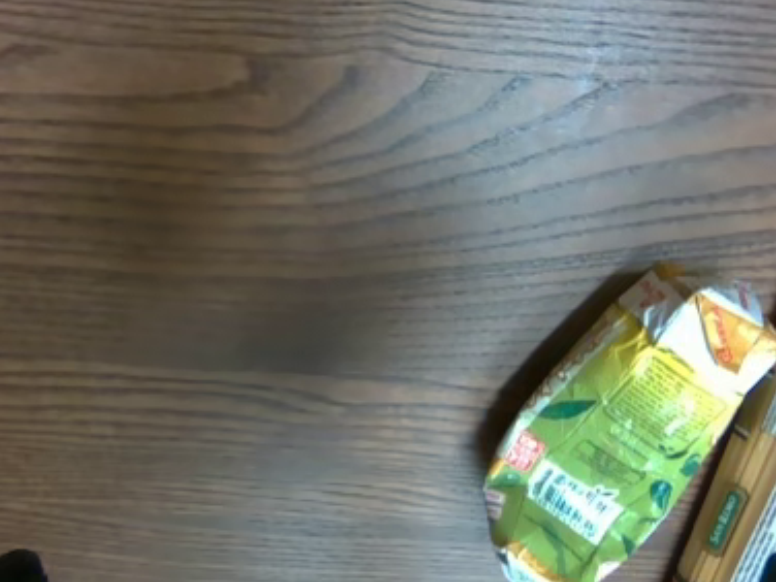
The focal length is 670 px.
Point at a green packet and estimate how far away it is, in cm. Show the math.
Pixel: (624, 419)
Endpoints: (554, 373), (686, 481)
Size in pixels = √((686 − 554)² + (481 − 373)²) = 171 px
Actual size ≈ 6.3 cm
Distance = focal length × actual size / size in pixels = 670 × 6.3 / 171 = 24.7 cm
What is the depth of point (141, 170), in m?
0.258
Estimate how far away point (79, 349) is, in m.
0.282
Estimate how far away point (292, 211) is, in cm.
26.3
